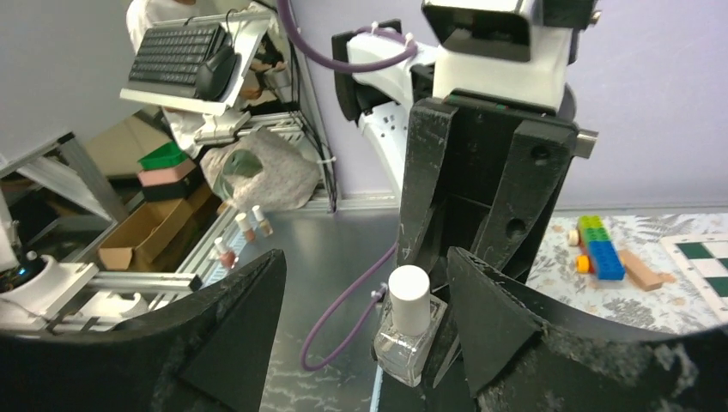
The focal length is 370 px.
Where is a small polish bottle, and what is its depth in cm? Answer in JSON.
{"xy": [263, 223], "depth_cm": 78.6}
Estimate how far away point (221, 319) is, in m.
0.083
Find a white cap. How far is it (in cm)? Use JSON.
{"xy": [408, 278], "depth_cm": 14.1}
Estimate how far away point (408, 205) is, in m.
0.181
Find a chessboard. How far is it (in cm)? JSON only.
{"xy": [696, 251], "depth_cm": 57.5}
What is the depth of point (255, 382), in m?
0.105
